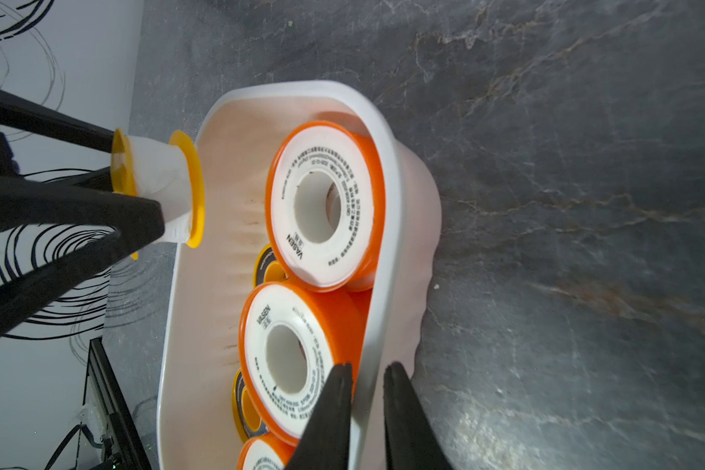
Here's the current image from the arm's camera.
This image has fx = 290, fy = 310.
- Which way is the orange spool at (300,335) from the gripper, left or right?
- For the orange spool at (300,335), it's left.
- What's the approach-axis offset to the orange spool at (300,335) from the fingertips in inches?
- Approx. 1.2 in.
